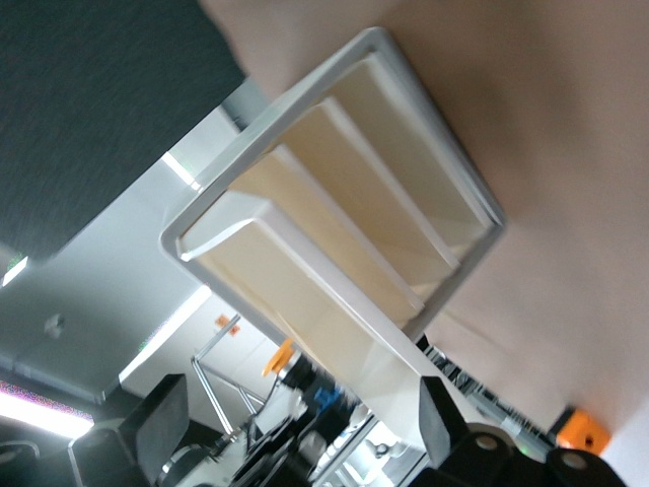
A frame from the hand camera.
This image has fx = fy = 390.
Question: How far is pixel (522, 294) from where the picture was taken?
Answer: It's roughly 59.7 centimeters from the lens.

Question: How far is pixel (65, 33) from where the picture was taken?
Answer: It's roughly 207.4 centimeters from the lens.

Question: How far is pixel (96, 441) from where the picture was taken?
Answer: It's roughly 10.2 centimeters from the lens.

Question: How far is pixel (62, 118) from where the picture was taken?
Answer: It's roughly 222.7 centimeters from the lens.

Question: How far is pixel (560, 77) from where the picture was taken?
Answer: It's roughly 28.1 centimeters from the lens.

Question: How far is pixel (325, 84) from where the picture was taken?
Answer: It's roughly 36.2 centimeters from the lens.

